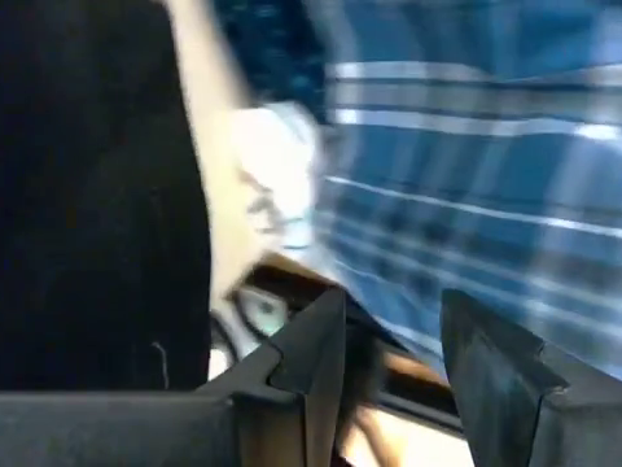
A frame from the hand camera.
What is the lateral distance, with direction, from the gripper tips to the plaid shirt at (564, 169)?
A) right 1.9 inches B) left 1.9 inches
Answer: A
Would moving the gripper 2 inches in its pointing direction leave it still before the plaid shirt at (564, 169)?
A) Yes B) No
Answer: B
